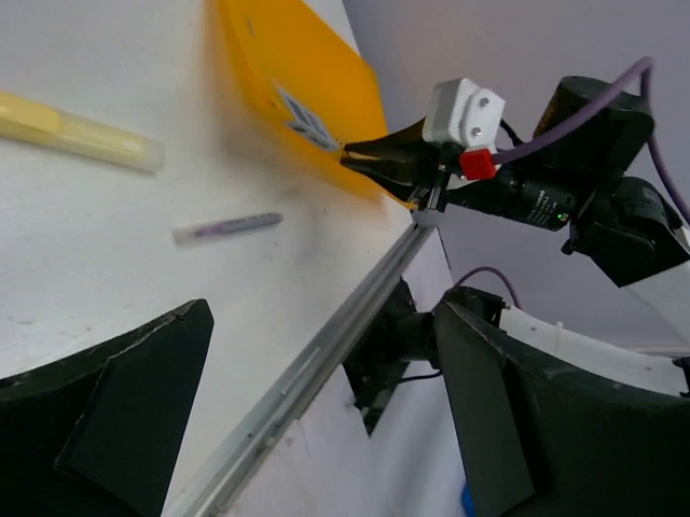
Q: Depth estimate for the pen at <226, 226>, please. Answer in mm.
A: 359 mm or so.
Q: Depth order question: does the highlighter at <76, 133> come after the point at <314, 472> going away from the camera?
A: no
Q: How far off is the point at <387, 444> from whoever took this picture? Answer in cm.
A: Maybe 55.0 cm.
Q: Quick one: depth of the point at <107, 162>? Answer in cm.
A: Depth: 28.3 cm.
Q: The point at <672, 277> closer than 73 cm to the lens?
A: yes
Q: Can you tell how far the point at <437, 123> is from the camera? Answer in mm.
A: 279 mm, roughly.
